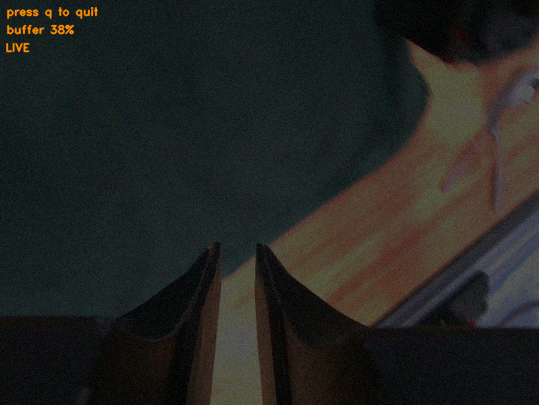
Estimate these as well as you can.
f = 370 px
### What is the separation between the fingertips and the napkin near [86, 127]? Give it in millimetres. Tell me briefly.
About 111 mm.

